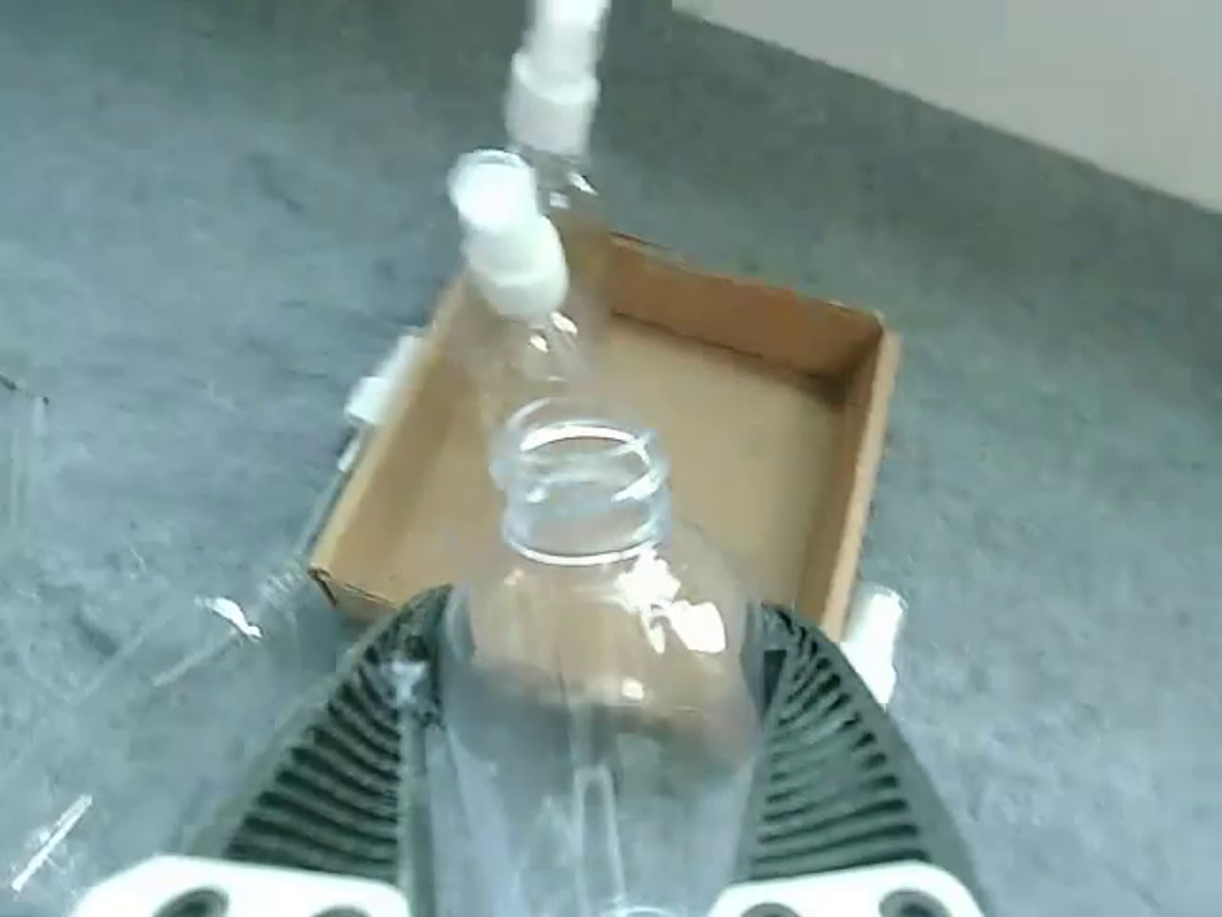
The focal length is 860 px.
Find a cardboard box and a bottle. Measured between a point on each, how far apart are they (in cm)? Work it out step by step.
Cardboard box: pixel (760, 383), depth ≈ 33.8 cm
Bottle: pixel (600, 667), depth ≈ 11.0 cm
Offset in the image plane ≈ 7.8 cm
Depth offset = 33.8 - 11.0 = 22.8 cm
Total distance = √(offset in the image plane² + depth offset²) = √(7.8² + 22.8²) = 24.1 cm
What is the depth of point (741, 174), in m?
0.388
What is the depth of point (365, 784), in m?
0.090
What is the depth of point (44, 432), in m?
0.310
